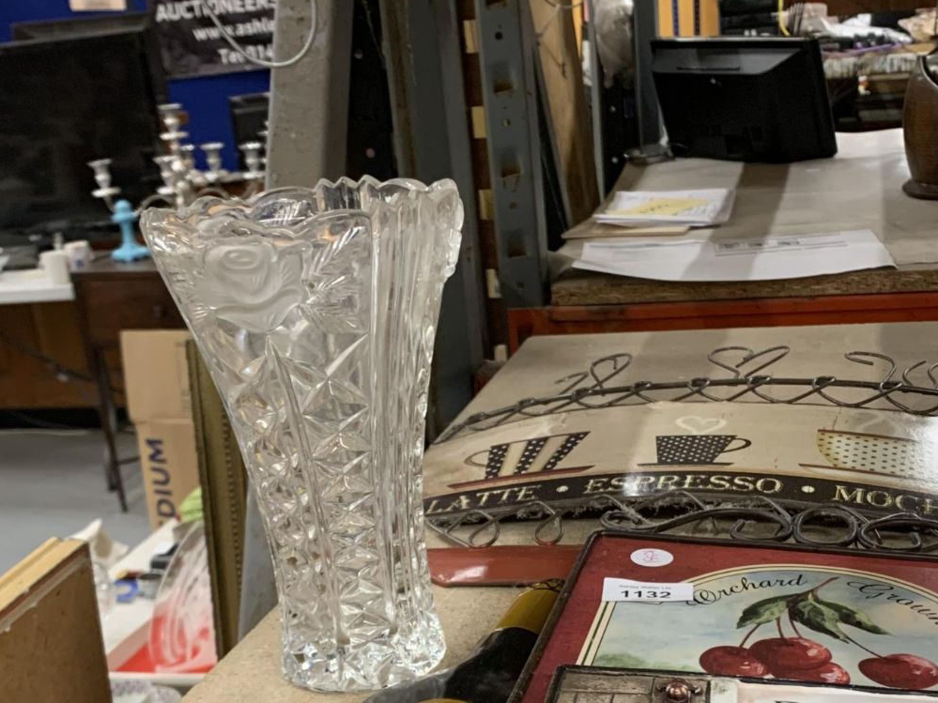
How long is the cut glass vase located at (327, 400) from one end to the other? Tell me briefly. Answer: Measured end to end, the cut glass vase located at (327, 400) is approximately 211 millimeters.
Give the depth of the cut glass vase located at (327, 400) relative to the camera. Tell me briefly. Answer: The cut glass vase located at (327, 400) appears at a camera distance of 772 millimeters.
